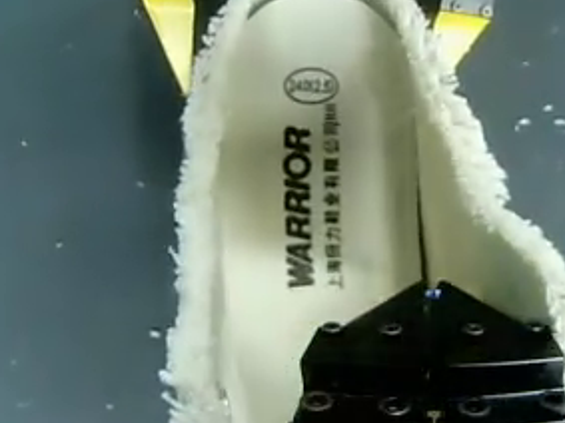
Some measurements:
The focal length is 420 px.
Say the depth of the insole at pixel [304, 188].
Estimated at 133 mm.

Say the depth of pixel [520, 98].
Estimated at 161 mm.

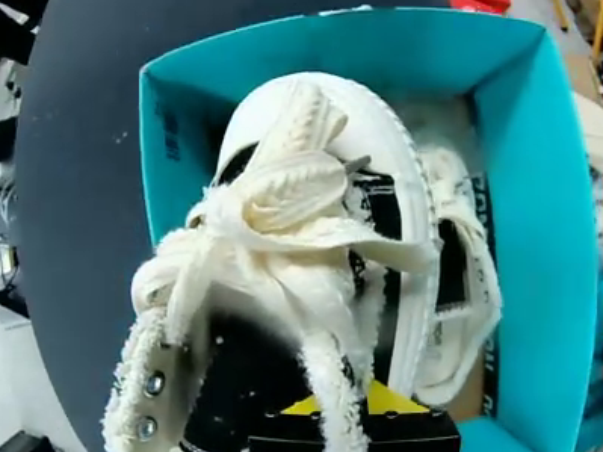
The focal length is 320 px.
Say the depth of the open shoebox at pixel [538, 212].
Estimated at 204 mm.

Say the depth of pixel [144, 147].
Estimated at 174 mm.

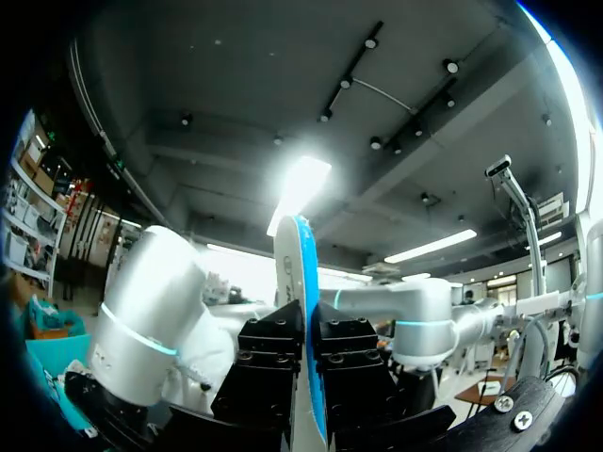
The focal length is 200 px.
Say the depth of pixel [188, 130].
Estimated at 2011 mm.

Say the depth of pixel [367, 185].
Estimated at 2290 mm.

